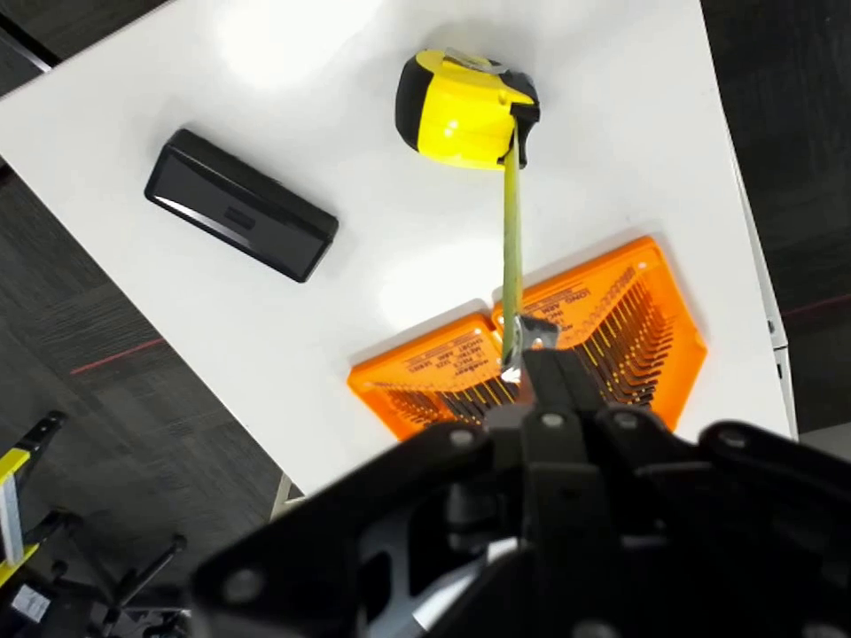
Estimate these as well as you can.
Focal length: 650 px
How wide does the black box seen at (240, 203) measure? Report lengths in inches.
Around 2.1in.
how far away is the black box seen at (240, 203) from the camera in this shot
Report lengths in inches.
Around 17.0in.
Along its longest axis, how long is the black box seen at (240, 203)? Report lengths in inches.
Around 4.7in.
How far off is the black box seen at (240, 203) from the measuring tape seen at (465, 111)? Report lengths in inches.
Around 7.0in.
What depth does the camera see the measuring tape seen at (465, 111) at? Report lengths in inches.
Around 13.1in.
